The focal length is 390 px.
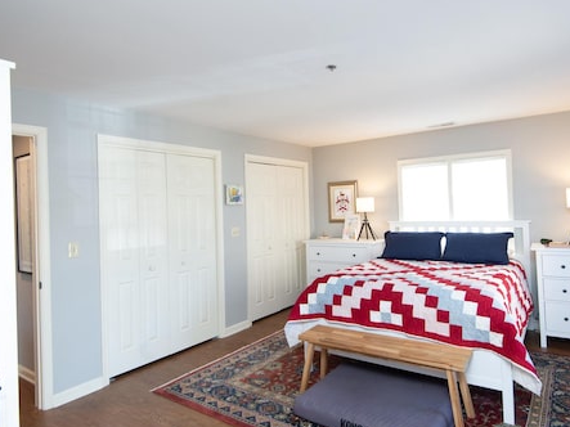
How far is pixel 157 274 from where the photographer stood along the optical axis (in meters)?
3.73

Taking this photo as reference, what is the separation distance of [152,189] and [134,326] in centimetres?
122

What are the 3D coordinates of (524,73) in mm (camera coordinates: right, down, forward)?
(1718, -1000, 2630)

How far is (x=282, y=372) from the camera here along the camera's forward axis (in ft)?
10.7

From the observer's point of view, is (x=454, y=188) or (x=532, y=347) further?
(x=454, y=188)

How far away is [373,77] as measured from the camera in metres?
2.70

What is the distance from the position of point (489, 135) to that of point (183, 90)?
329 centimetres

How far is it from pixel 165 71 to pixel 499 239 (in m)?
3.32

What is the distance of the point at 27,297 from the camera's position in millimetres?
3652

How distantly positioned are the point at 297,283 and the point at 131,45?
392 cm

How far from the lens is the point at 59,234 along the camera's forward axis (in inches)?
121

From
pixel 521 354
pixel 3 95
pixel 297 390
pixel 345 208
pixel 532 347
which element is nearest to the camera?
pixel 3 95

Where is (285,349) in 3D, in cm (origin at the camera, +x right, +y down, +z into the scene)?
(1, 130, 378)

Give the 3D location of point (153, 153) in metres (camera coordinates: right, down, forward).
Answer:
(-1.20, -0.56, 3.69)

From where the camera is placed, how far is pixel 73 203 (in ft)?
10.3

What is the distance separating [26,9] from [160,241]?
7.39 feet

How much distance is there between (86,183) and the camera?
3.22m

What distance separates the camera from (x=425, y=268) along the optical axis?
351cm

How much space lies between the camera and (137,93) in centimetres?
302

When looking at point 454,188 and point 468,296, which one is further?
point 454,188

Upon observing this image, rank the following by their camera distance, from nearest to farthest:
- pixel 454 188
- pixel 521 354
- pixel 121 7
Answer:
pixel 121 7 < pixel 521 354 < pixel 454 188

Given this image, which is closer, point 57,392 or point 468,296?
point 468,296

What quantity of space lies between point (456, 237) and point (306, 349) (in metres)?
2.03
